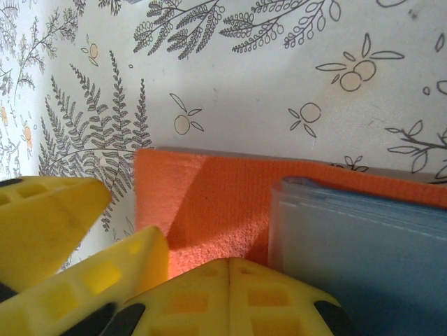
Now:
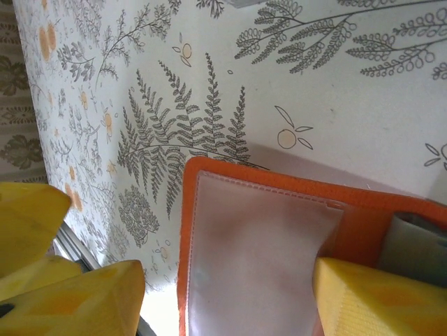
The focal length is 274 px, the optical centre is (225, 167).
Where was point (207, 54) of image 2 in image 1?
[110, 52]
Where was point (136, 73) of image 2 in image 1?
[51, 79]
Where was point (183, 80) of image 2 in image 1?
[92, 81]
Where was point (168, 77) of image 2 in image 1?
[79, 79]
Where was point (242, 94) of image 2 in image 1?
[142, 86]
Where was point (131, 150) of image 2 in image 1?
[51, 162]
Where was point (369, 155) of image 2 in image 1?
[247, 127]
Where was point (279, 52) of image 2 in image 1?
[168, 40]
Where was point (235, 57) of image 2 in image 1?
[134, 51]
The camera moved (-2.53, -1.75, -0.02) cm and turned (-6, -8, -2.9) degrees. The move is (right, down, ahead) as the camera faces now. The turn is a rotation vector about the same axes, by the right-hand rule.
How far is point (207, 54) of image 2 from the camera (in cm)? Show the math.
In image 1: (110, 52)
Lens distortion: small
Corrected for the turn = (110, 52) rotated by (6, 8, 2.9) degrees = (155, 18)
Shift in x = 155 − 207 = -52 px
Pixels from centre = 155 − 225 = -70 px
Depth = (focal length × move right − pixels from centre × move ahead) / shift = (274 × (-2.53) − (-70) × (-0.02)) / (-52) = (-693.22 − 1.4) / (-52) = -694.62 / (-52) = 13.4 cm
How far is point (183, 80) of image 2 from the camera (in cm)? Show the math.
In image 1: (92, 81)
Lens distortion: small
Corrected for the turn = (92, 81) rotated by (6, 8, 2.9) degrees = (137, 48)
Shift in x = 137 − 183 = -46 px
Pixels from centre = 137 − 225 = -88 px
Depth = (focal length × move right − pixels from centre × move ahead) / shift = (274 × (-2.53) − (-88) × (-0.02)) / (-46) = (-693.22 − 1.76) / (-46) = -694.98 / (-46) = 15.1 cm
